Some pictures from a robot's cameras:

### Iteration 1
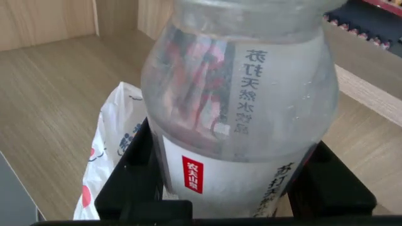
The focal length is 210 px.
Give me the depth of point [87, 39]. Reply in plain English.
The range from the camera to point [87, 39] is 59.6 centimeters.
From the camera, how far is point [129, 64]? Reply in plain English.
From the lens, point [129, 64] is about 56.9 centimeters away.
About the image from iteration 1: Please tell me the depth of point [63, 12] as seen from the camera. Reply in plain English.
The estimated depth of point [63, 12] from the camera is 52.8 centimeters.

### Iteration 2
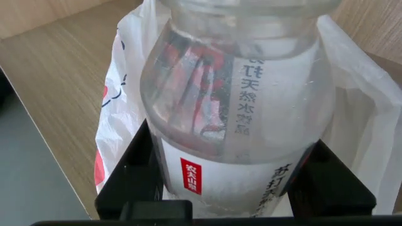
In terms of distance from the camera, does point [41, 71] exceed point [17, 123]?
no
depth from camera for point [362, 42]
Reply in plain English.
The distance between the lens and point [362, 42] is 32.0 centimeters.
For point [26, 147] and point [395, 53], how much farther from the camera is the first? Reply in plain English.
The extra depth of point [26, 147] over point [395, 53] is 65.4 centimeters.
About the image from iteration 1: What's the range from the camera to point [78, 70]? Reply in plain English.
From the look of it, point [78, 70] is 49.7 centimeters from the camera.

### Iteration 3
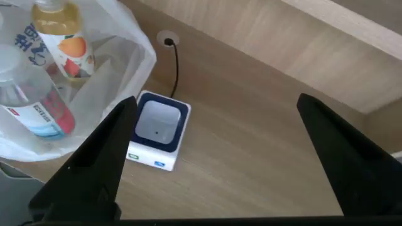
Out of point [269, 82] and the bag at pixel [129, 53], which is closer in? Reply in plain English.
When point [269, 82] and the bag at pixel [129, 53] are compared by distance to the camera, the closer is the bag at pixel [129, 53].
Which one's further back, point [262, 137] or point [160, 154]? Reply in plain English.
Of point [262, 137] and point [160, 154], the more distant from the viewpoint is point [262, 137].
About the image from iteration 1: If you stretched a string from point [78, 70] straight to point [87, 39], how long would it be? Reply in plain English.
The distance separating point [78, 70] and point [87, 39] is roughly 15.2 centimeters.
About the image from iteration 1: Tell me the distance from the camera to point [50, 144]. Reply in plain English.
The distance from the camera to point [50, 144] comes out to 35.5 centimeters.
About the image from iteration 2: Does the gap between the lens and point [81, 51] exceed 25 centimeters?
yes
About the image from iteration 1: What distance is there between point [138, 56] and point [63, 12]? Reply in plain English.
Point [138, 56] and point [63, 12] sit about 21.3 centimeters from each other.
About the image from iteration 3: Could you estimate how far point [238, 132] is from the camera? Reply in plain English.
From the look of it, point [238, 132] is 48.7 centimeters from the camera.
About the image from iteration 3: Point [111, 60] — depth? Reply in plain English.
Along the camera's viewing axis, point [111, 60] is 44.4 centimeters out.
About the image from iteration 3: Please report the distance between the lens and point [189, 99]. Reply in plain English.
From where the picture was taken, point [189, 99] is about 49.3 centimeters away.
